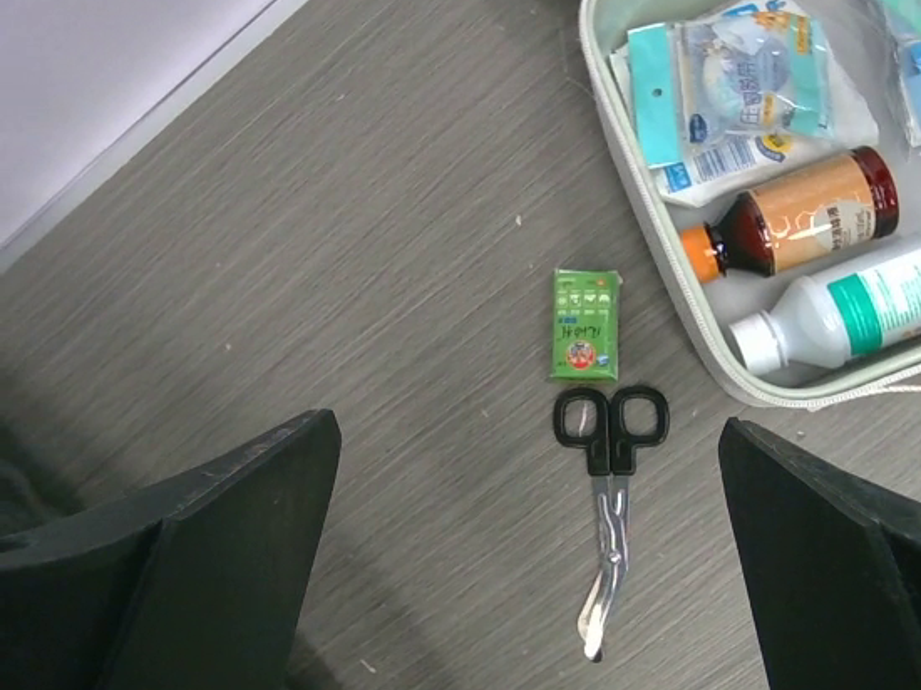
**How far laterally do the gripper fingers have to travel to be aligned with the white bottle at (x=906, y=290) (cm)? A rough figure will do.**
right: 16 cm

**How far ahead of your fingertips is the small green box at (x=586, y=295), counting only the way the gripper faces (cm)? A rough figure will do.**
16 cm

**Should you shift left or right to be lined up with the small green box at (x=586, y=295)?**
right

